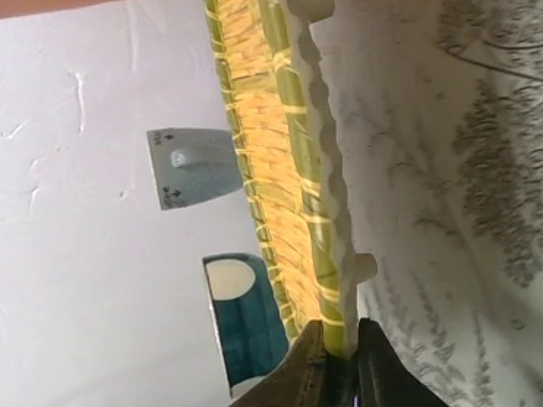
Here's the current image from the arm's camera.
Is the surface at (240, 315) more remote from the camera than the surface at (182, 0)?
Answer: No.
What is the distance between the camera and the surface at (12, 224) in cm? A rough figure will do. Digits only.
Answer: 61
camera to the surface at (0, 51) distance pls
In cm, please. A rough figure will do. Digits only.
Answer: 57
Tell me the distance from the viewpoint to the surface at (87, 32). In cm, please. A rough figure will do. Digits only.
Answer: 57
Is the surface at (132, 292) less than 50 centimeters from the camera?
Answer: No.
